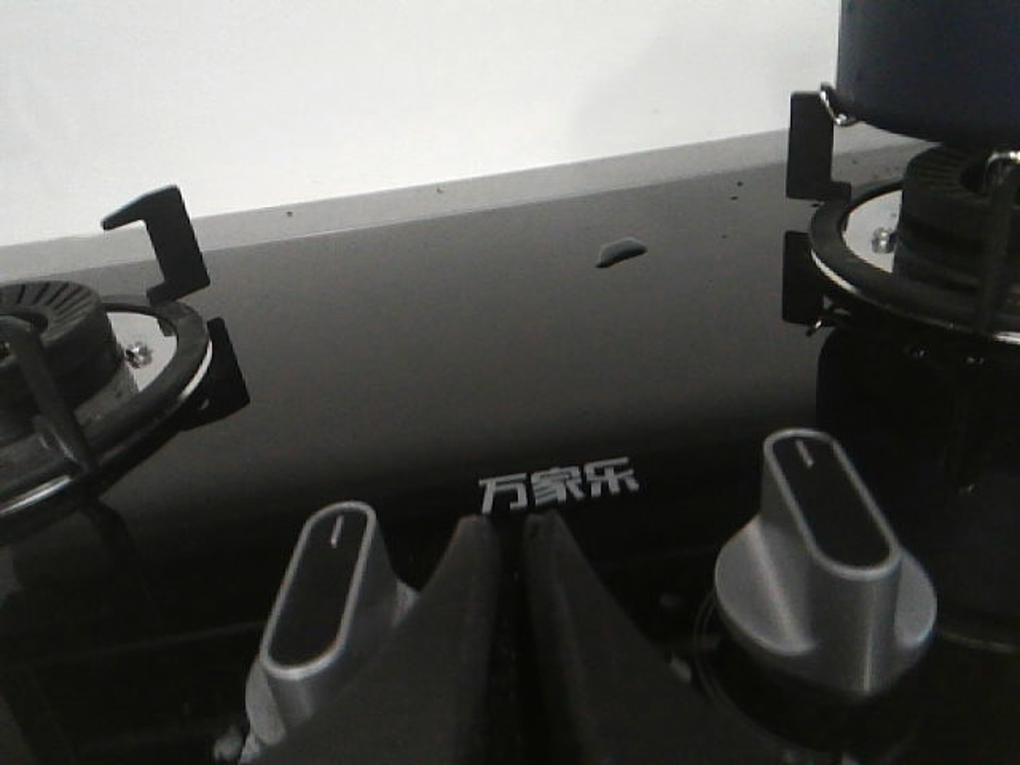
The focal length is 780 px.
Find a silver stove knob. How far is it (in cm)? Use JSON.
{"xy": [823, 596], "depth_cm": 13.7}
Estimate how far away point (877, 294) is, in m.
0.298
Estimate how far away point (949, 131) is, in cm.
25.1
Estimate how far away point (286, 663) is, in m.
0.133
